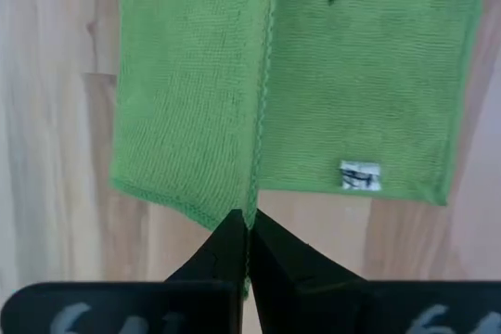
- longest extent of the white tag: 0.8 inches
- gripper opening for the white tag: 0.6 inches
